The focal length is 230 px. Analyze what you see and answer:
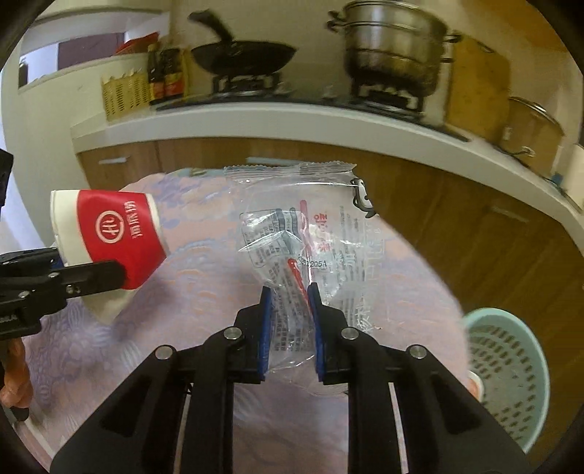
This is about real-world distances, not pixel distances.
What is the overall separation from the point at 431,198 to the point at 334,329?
0.395 m

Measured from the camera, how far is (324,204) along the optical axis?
0.119m

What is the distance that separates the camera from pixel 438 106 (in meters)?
0.647

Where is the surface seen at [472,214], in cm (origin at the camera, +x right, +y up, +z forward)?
(38.0, 4.6, 35.7)

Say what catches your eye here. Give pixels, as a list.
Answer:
- clear plastic wrapper [310, 233]

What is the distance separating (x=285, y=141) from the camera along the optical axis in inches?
13.97

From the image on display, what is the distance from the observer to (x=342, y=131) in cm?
31.4

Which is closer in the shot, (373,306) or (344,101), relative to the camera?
(373,306)

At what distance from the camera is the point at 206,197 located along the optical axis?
0.960ft

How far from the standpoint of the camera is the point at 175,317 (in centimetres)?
16.9

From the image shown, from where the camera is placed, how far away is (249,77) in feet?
1.766

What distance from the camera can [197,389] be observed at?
47 mm

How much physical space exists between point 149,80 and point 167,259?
0.807 m

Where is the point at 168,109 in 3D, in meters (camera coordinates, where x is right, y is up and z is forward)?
(-0.291, 0.302, 0.409)

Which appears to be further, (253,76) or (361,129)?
(253,76)

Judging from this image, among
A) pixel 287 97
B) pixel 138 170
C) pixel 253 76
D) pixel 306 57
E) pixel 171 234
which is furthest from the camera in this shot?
pixel 306 57

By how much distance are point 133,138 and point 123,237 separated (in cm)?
43.3

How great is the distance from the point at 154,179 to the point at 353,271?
0.355 m
